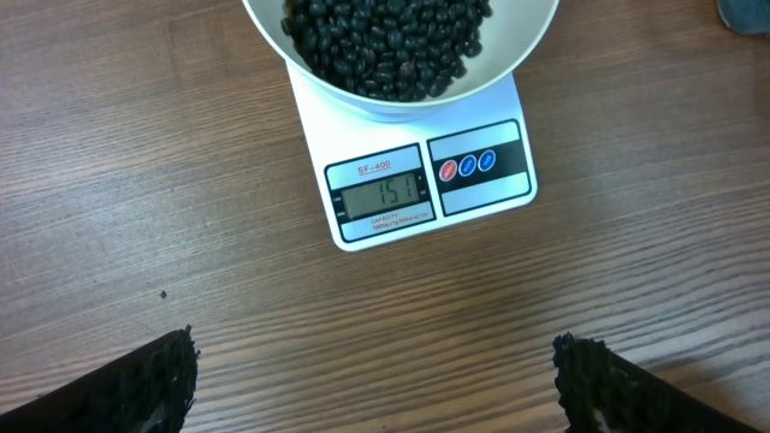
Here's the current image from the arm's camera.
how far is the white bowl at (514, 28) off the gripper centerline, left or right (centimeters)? 7.2 to the right
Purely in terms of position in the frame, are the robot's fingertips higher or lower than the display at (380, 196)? Lower.
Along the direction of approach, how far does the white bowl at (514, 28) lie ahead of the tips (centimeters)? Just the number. 17.3
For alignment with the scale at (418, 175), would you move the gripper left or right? right
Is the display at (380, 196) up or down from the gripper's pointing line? down
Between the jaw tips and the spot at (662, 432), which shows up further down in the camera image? The spot at (662, 432).
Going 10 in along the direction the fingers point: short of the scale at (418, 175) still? No.
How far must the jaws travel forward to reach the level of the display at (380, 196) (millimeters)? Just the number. 179
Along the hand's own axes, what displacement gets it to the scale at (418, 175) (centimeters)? 2.2 to the right, 2.1 down, 18.7 forward
